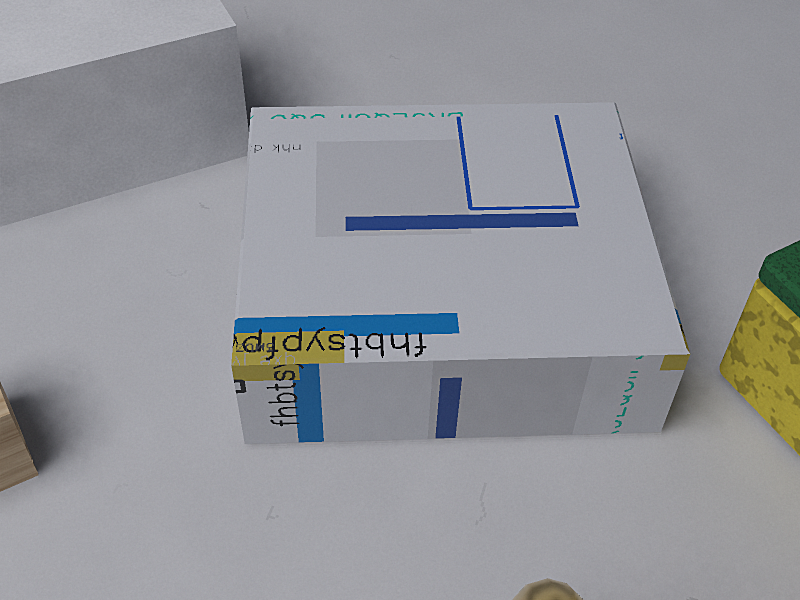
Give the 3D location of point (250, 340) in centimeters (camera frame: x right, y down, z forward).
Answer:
(-3.0, 0.8, 20.2)

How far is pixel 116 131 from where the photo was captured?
25.7cm

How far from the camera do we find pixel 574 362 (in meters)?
0.203

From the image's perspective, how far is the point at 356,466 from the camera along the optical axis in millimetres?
217

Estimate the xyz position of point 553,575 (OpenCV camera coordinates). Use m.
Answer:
(0.030, 0.055, 0.202)

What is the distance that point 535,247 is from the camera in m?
0.220

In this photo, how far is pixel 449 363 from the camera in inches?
7.93

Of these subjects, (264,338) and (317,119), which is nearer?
(264,338)

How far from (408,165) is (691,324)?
78 mm

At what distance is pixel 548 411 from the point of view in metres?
0.216

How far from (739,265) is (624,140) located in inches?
1.81

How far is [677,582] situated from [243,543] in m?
0.087

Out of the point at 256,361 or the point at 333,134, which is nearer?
the point at 256,361

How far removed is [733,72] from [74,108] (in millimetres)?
193

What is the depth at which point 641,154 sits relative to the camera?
28.6cm

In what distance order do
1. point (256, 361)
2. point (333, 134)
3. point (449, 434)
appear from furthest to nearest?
point (333, 134) → point (449, 434) → point (256, 361)

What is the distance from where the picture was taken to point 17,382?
230 millimetres

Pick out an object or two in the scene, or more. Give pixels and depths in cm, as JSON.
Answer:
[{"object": "box", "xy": [449, 276], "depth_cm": 21.4}]
